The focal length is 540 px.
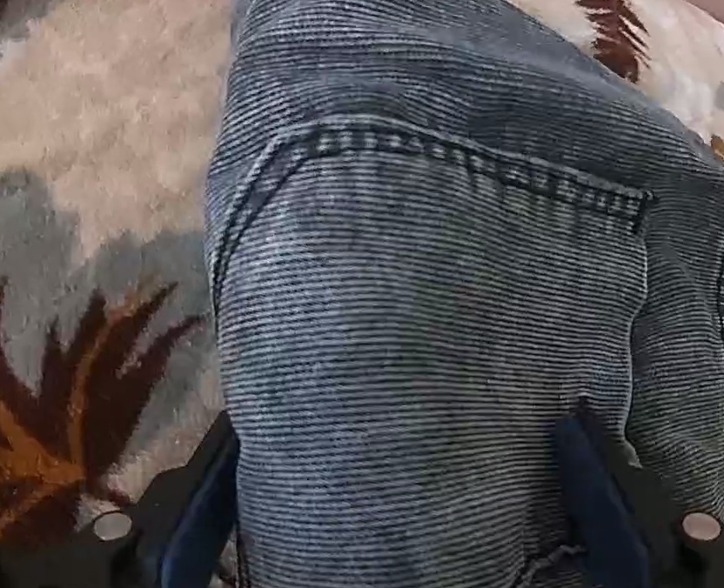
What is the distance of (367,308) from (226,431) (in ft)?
0.121

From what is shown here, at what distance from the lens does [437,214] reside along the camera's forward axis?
0.094 metres

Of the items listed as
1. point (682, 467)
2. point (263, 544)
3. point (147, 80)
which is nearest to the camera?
point (263, 544)

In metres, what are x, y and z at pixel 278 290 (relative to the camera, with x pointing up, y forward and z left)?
(0.000, 0.086, 0.014)

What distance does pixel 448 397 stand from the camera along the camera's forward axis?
0.086 meters

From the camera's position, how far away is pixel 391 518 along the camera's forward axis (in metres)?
0.078

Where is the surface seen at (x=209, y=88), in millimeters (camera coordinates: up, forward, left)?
(57, 138, 44)

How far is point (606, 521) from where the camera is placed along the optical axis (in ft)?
0.250

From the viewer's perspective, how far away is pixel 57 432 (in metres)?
0.099

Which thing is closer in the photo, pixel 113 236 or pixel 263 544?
pixel 263 544

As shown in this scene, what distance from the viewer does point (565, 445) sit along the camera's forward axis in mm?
92

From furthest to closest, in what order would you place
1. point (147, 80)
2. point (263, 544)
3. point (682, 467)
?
point (147, 80) > point (682, 467) > point (263, 544)

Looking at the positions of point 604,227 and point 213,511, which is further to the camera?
point 604,227

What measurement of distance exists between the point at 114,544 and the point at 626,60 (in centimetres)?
27.5

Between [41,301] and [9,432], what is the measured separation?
0.100 ft

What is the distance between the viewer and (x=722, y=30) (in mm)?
373

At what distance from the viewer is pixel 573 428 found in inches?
3.65

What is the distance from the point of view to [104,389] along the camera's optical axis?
107 mm

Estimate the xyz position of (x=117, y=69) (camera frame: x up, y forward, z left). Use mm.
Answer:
(61, 128, 69)

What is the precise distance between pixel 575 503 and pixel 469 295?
0.044 m

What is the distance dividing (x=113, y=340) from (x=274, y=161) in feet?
0.184

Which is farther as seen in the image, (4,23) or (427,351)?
(4,23)
